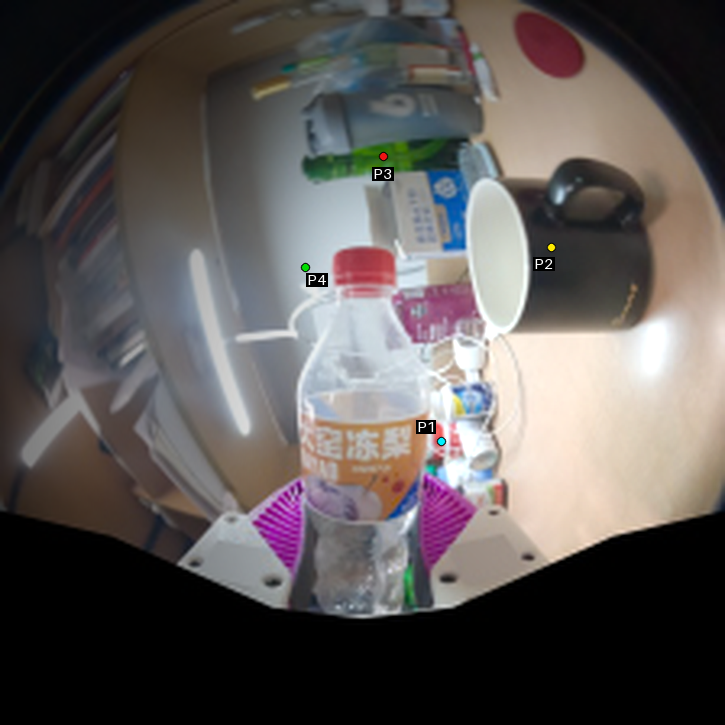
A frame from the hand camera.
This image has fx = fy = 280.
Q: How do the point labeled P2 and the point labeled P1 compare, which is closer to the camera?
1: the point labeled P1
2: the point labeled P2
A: 2: the point labeled P2
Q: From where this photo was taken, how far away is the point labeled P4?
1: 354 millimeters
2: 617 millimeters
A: 2: 617 millimeters
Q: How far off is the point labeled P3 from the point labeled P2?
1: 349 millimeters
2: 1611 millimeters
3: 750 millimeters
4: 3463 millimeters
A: 1: 349 millimeters
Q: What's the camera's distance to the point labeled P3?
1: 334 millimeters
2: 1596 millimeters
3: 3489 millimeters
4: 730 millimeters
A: 1: 334 millimeters
